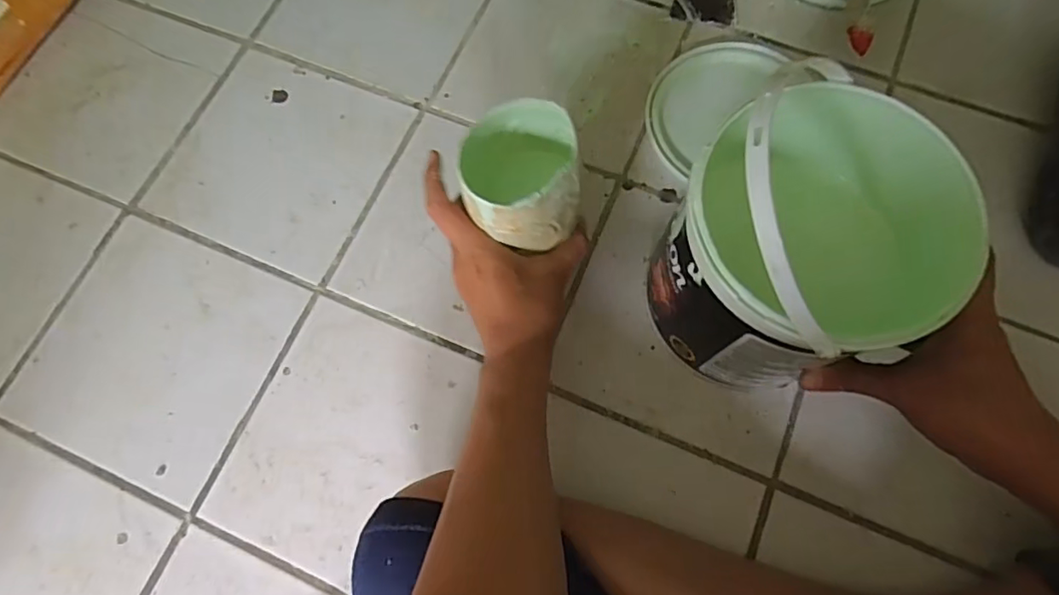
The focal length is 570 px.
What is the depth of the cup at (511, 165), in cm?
42.1
